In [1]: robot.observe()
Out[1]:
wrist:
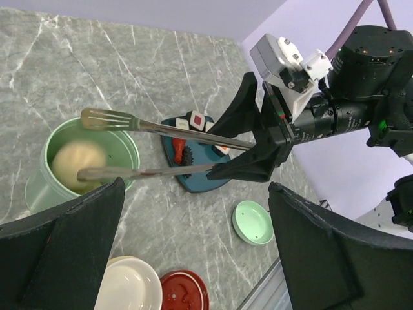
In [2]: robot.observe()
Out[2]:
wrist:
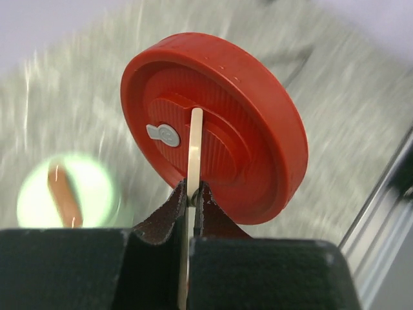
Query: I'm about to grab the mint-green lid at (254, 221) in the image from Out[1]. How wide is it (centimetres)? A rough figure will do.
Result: 12 centimeters
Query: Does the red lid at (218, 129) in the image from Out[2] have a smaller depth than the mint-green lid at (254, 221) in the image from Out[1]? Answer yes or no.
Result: Yes
